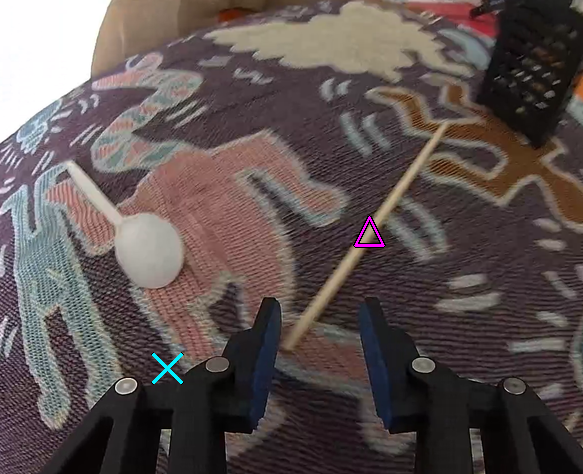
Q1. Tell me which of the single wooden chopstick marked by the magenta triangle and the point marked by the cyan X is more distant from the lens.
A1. The single wooden chopstick marked by the magenta triangle

